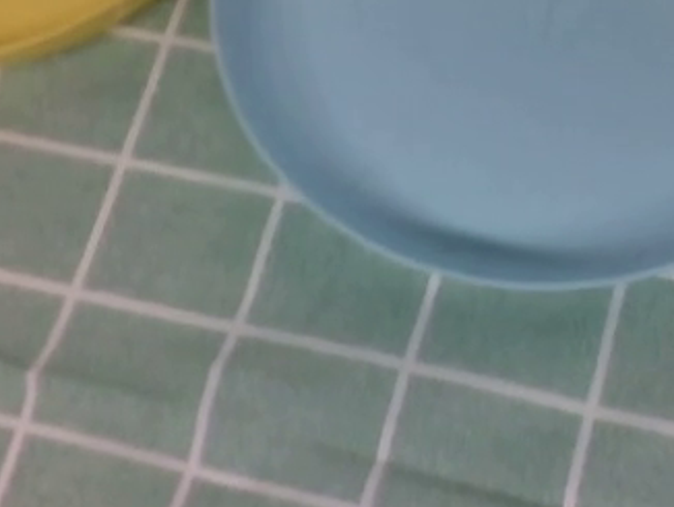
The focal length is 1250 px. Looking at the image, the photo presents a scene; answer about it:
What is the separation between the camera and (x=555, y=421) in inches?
12.42

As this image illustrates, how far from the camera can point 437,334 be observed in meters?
0.328

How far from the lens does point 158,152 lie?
360 mm

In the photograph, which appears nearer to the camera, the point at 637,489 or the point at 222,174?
the point at 637,489

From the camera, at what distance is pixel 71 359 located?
1.137 feet

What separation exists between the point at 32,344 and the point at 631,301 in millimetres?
162

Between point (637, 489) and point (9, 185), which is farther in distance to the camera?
point (9, 185)

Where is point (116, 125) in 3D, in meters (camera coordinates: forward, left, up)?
(0.365, 0.063, 0.037)

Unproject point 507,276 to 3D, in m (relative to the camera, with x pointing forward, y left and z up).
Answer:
(0.320, -0.044, -0.006)

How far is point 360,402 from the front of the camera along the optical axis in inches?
12.86

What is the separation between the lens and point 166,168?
1.174 feet

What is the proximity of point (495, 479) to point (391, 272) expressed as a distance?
0.061 meters

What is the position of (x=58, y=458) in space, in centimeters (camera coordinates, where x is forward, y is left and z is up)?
(33.9, 7.2, -5.3)

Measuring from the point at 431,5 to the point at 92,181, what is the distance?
0.109m

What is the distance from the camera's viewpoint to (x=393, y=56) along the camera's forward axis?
0.355 m

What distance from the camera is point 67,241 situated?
1.173ft

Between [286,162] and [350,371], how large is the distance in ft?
0.191

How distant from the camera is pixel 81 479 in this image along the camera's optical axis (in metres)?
0.336

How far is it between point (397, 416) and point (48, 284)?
10.5cm
